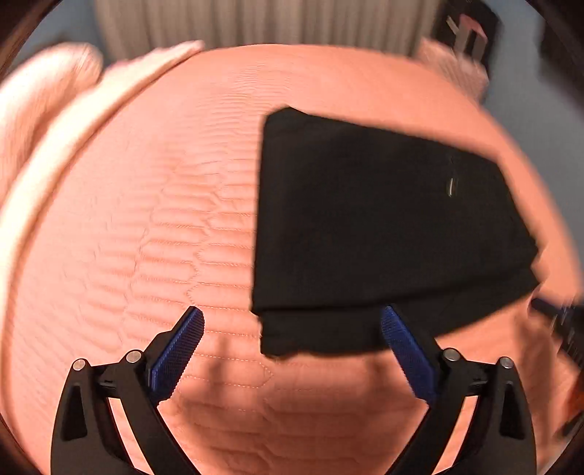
**Question:** What is the distance between the camera and the salmon quilted bedspread @ (145, 238)? I need it in centimeters. Format: JSON
**Answer:** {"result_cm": 18.3}

**Question:** Of pixel (319, 124) and pixel (399, 379), which is a longer way from the camera? Format: JSON
**Answer:** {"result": "pixel (319, 124)"}

**Question:** Judging from the image, how far is the salmon quilted bedspread @ (145, 238) from pixel (324, 335)? I need it in centimeters. Format: JSON
**Answer:** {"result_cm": 17.9}

